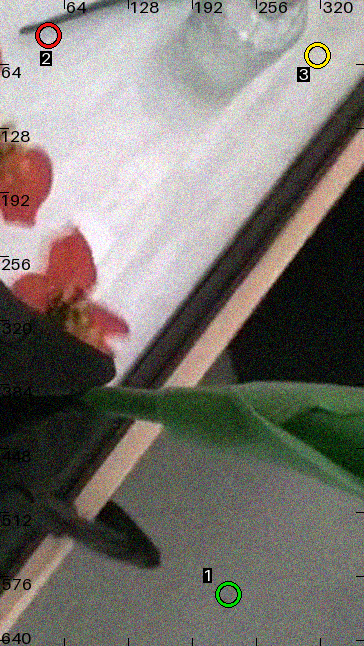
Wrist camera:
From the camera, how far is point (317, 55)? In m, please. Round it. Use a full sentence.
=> Point (317, 55) has a depth from the camera of 0.5 meters.
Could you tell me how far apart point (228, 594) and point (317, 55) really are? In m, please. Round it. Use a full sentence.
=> The segment joining point (228, 594) and point (317, 55) has a length of 1.2 meters.
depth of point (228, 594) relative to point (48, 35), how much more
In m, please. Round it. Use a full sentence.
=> Point (228, 594) is more remote from the camera than point (48, 35) by 1.0 meters.
